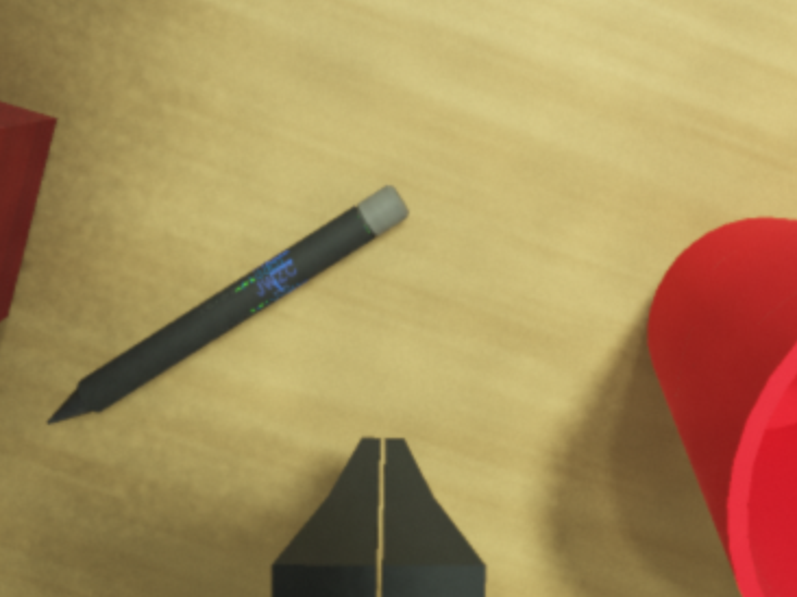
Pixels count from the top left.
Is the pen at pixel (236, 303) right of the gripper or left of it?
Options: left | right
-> left
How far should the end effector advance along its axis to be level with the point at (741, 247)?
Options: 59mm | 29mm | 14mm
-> 29mm
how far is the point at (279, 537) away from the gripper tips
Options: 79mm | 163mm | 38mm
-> 79mm
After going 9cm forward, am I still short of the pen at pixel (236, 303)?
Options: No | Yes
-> No
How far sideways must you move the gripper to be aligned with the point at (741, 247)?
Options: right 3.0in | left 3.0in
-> right 3.0in
